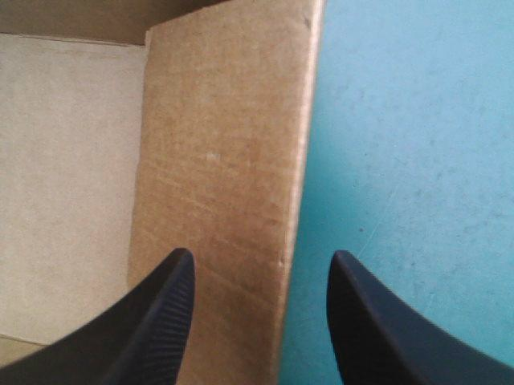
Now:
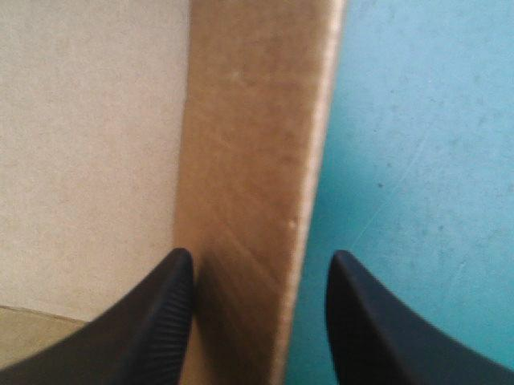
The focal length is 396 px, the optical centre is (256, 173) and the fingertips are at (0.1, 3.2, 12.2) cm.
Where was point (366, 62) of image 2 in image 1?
[343, 132]
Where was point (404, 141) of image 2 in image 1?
[378, 193]
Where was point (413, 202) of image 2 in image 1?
[388, 243]
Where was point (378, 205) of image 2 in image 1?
[361, 246]
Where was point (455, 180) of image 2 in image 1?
[421, 224]
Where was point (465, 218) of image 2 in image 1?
[432, 255]
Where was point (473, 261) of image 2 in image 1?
[441, 291]
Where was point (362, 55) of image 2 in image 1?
[340, 127]
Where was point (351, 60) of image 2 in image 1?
[331, 131]
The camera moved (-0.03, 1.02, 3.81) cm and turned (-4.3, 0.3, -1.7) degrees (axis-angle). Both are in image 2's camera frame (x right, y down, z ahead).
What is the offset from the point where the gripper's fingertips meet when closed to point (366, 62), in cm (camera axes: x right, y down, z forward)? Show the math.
Same point in image 1: (343, 132)
Lens distortion: small
Without the rotation = (343, 132) rotated by (4.3, -0.3, 1.7) degrees = (343, 104)
Parallax in y = 104 - 62 = 42 px
Pixels from centre = 104 - 173 = -69 px
Depth = (focal length * move down - pixels from centre * move ahead) / parallax = (396 * 1.02 - (-69) * 3.81) / 42 = (403.92 - (-262.89)) / 42 = 666.81 / 42 = 15.9 cm
Right of the camera = (x - centre x) * depth / focal length = (366 - 256) * 15.9 / 396 = 4.4 cm
Down from the camera = (y - centre y) * depth / focal length = (62 - 173) * 15.9 / 396 = -4.5 cm
Offset = (right, down, depth) - fingertips = (4.4, -4.5, 15.9) - (0.1, 3.2, 12.2) = (4.3, -7.7, 3.7) cm
Between the fingers? no
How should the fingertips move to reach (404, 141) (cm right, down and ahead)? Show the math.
Same point in image 1: (378, 193)
Lens distortion: small
Without the rotation = (378, 193) rotated by (4.3, -0.3, 1.7) degrees = (375, 167)
Parallax in x = 375 - 404 = -29 px
Pixels from centre = 375 - 256 = 119 px
Depth = (focal length * move right - pixels from centre * move ahead) / parallax = (396 * (-0.03) - 119 * 3.81) / (-29) = (-11.88 - 453.39) / (-29) = -465.27 / (-29) = 16.0 cm
Right of the camera = (x - centre x) * depth / focal length = (404 - 256) * 16.0 / 396 = 6.0 cm
Down from the camera = (y - centre y) * depth / focal length = (141 - 173) * 16.0 / 396 = -1.3 cm
Offset = (right, down, depth) - fingertips = (6.0, -1.3, 16.0) - (0.1, 3.2, 12.2) = (5.9, -4.5, 3.8) cm
Between the fingers? no
